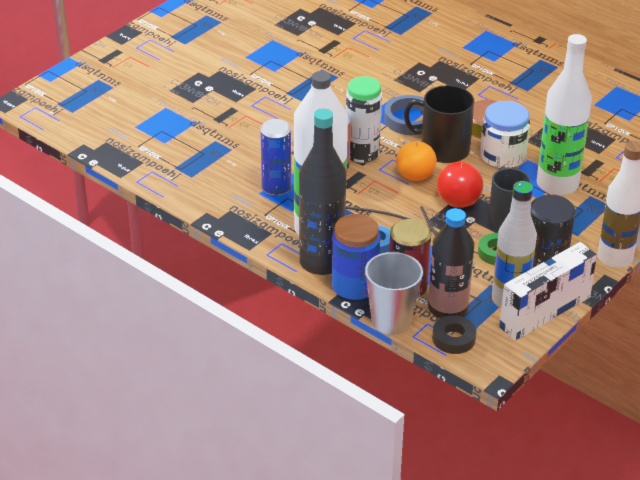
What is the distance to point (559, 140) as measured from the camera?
8.680 ft

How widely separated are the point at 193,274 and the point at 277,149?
1.289 meters

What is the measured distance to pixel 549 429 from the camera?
137.31 inches

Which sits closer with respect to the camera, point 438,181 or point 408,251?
point 408,251

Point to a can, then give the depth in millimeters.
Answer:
(551, 226), 2498 millimeters

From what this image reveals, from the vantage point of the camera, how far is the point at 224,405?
7.598 feet

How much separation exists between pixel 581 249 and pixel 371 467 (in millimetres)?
562

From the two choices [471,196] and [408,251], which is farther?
[471,196]

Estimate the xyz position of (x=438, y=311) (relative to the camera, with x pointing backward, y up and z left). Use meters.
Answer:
(-2.465, -0.115, -0.190)

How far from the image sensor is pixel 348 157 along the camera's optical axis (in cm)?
274.9

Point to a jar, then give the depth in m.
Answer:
(505, 134), 2.723 m

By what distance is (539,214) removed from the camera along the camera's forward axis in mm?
2503

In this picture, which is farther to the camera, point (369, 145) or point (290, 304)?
point (290, 304)

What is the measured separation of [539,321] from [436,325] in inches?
6.56

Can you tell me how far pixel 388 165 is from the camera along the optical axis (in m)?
2.781

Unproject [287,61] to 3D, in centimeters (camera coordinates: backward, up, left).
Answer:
(-303.7, 35.3, 6.4)

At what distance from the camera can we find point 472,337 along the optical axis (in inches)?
94.98

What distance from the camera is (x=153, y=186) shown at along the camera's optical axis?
2.729m

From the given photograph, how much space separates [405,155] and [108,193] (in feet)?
5.230
